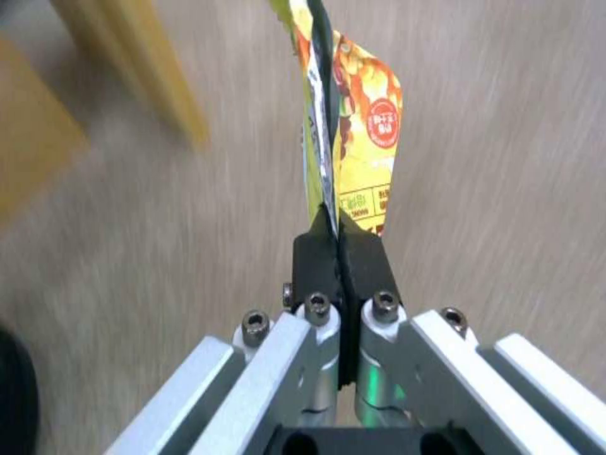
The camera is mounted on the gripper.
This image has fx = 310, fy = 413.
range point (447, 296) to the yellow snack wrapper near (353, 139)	17.1 cm
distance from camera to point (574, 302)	23.6 cm
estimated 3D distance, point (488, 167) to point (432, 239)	8.0 cm
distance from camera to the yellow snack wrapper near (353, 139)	13.7 cm
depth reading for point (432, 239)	27.5 cm
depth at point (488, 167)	28.8 cm
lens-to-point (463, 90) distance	32.2 cm
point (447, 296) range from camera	25.6 cm
